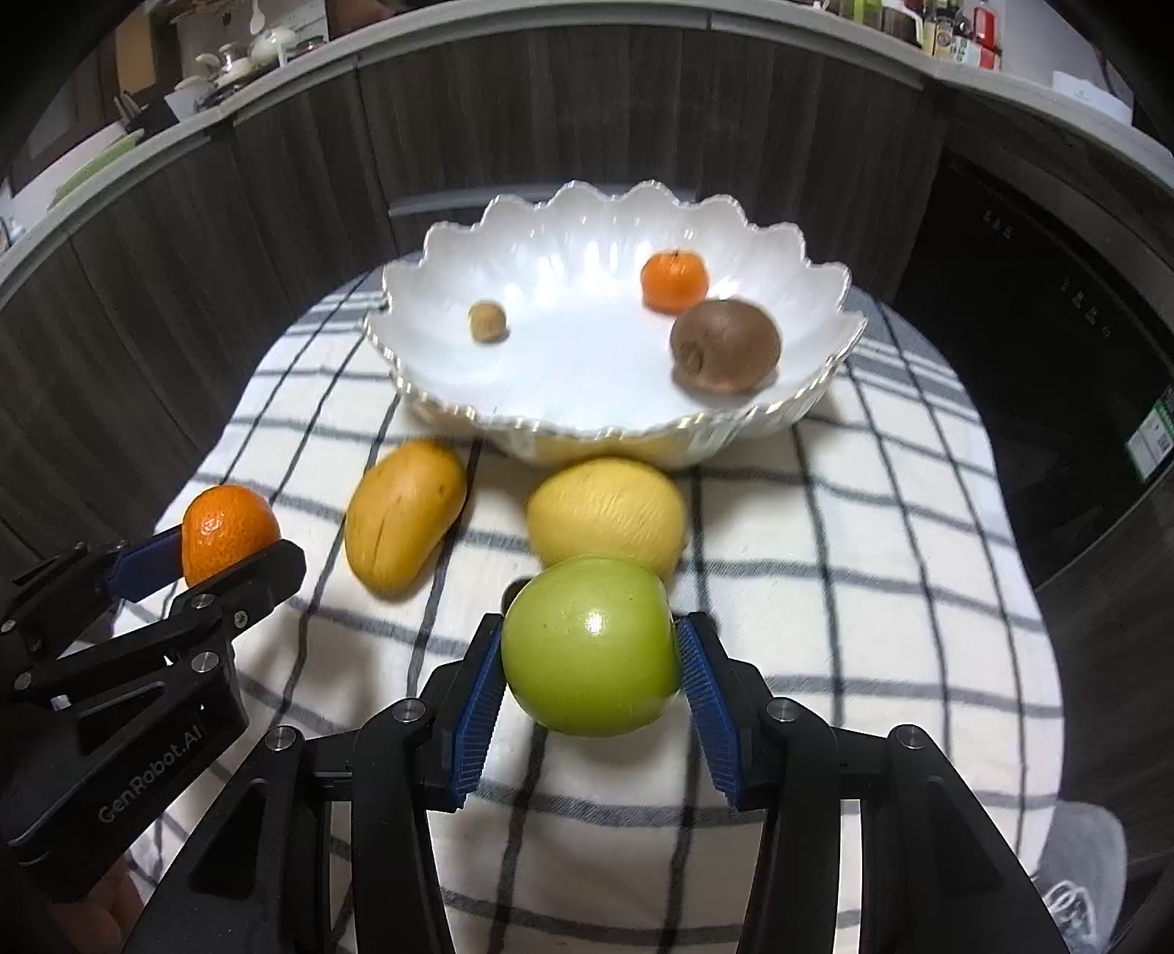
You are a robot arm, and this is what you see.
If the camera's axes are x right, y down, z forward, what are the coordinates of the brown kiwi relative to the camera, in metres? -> [0.066, -0.079, 0.209]
